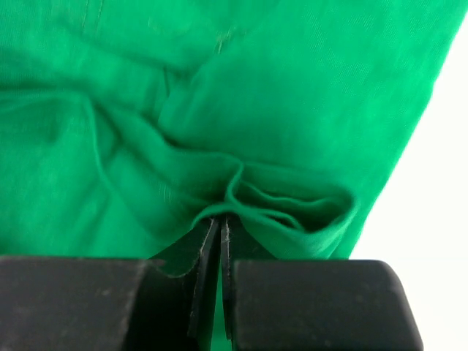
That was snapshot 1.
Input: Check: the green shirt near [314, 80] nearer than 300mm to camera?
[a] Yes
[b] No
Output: [a]
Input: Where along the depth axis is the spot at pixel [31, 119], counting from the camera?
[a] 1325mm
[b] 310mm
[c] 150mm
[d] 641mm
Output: [c]
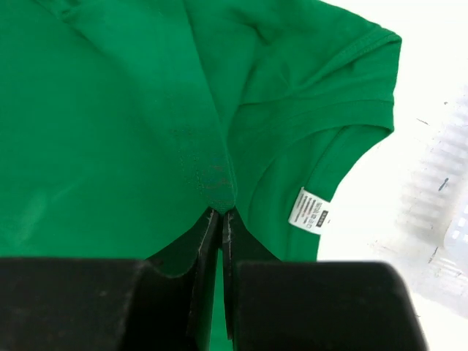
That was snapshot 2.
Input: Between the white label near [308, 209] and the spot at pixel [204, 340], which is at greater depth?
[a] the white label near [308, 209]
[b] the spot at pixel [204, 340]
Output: [a]
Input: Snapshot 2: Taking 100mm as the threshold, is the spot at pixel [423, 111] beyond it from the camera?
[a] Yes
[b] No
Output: [a]
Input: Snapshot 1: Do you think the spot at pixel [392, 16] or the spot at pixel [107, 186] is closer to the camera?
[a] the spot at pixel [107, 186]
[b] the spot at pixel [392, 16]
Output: [b]
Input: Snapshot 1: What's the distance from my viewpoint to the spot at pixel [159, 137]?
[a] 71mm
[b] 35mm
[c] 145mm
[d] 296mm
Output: [c]
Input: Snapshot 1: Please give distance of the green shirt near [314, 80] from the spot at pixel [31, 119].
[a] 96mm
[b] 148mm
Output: [b]
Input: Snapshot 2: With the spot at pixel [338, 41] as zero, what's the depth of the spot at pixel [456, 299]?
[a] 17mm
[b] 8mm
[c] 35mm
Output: [c]
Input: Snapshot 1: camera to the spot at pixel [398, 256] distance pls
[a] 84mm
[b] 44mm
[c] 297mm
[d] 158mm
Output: [d]
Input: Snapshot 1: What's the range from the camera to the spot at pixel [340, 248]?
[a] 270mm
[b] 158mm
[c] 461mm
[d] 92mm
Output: [b]
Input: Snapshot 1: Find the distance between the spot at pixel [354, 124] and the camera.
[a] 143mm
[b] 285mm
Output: [a]
